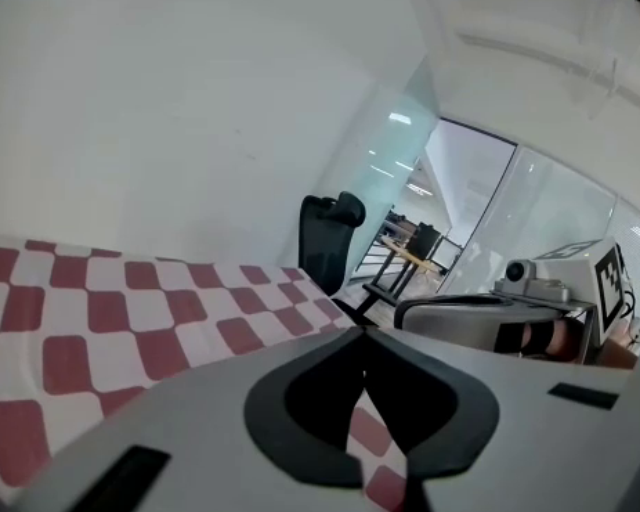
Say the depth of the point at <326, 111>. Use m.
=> 0.980
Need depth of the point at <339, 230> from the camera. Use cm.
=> 115.4
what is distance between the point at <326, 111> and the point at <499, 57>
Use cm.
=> 203.7
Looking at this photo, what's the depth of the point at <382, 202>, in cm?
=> 186.0
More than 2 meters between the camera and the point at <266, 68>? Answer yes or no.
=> no
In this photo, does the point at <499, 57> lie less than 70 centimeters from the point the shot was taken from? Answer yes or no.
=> no
